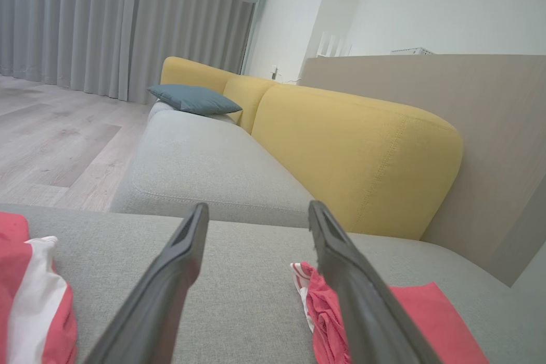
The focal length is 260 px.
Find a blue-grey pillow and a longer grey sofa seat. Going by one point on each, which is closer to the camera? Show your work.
Blue-grey pillow: at (193, 99), depth ≈ 161.0 cm
Longer grey sofa seat: at (204, 161), depth ≈ 75.0 cm
Depths: 75.0 < 161.0
Closer to the camera: longer grey sofa seat
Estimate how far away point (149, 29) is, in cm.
309.3
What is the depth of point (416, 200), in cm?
71.2
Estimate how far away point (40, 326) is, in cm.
19.0
